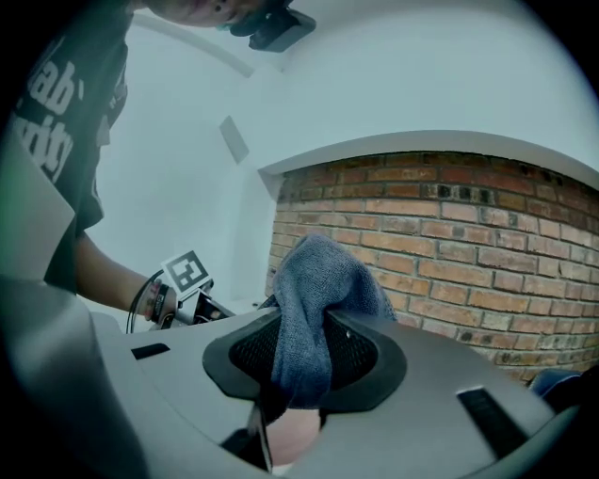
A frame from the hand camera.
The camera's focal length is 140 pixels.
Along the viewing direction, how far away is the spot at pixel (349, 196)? 505 mm
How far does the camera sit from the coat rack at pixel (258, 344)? coat rack not found
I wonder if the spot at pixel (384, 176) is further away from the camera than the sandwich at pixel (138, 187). no sandwich in view
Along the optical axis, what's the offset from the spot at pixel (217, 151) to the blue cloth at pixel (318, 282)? -507 mm
